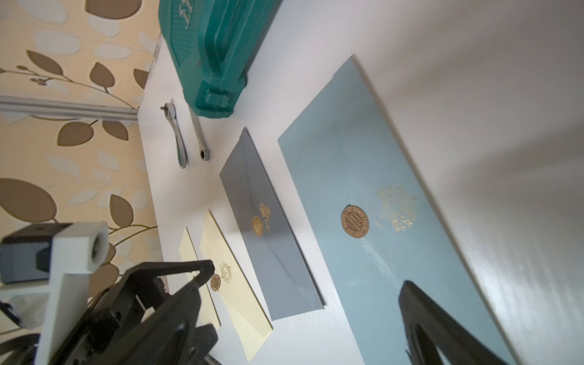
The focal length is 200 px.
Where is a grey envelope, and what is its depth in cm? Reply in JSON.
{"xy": [289, 289], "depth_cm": 24.6}
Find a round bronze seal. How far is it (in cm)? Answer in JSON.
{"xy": [353, 217], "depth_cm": 17.5}
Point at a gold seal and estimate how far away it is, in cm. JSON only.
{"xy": [256, 222], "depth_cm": 28.0}
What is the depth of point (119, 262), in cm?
67.4
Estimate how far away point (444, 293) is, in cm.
13.6
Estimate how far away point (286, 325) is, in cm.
25.8
